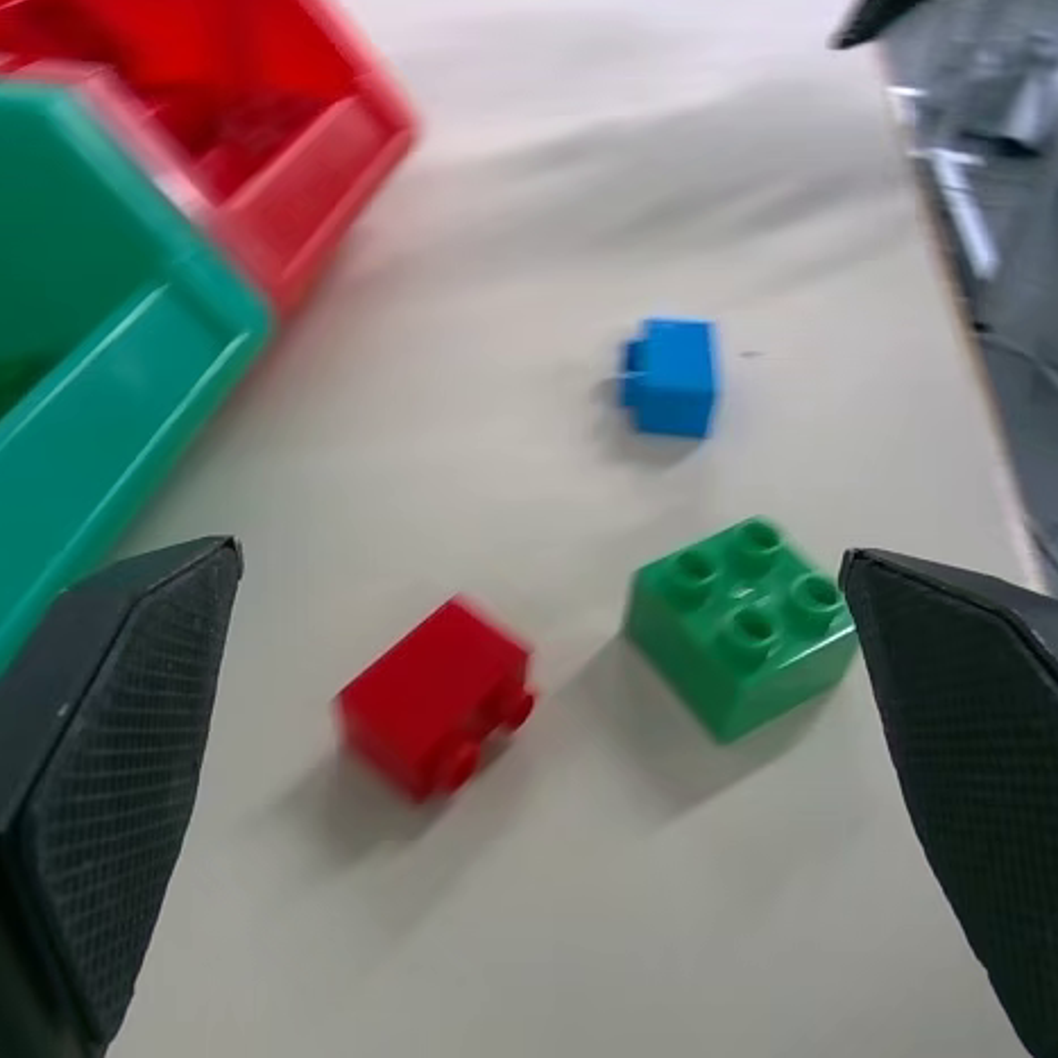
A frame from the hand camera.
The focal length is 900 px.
To make the red block at (417, 717) as far from the camera as the blue block at (669, 384), which way would the red block at (417, 717) need to move, toward the camera or away from the camera? -> away from the camera
Which piece, left or right, would the blue block at (669, 384) land in if the picture were sliced top to bottom at a point between the blue block at (669, 384) and the red block at (417, 717)? -> right
Switching sharp focus from the red block at (417, 717) to the blue block at (669, 384), should the focus distance move nearer or farther? -> farther
If the blue block at (669, 384) started tipping sideways toward the red block at (417, 717), which side of the blue block at (669, 384), left or right as the camera sees it, would need a brace? -> left
